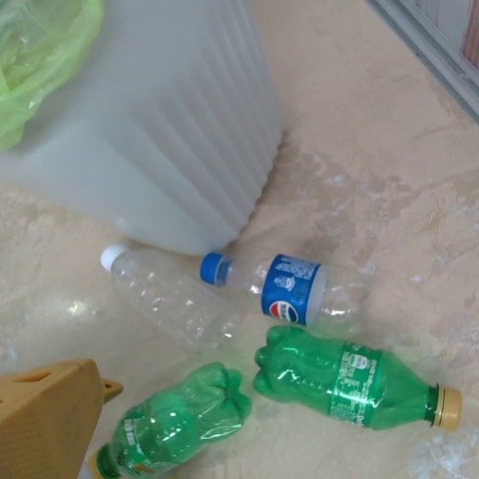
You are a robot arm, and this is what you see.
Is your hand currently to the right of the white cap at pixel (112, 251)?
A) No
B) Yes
B)
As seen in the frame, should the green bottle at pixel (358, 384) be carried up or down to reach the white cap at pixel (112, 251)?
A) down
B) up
B)
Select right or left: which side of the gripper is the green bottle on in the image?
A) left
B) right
B)
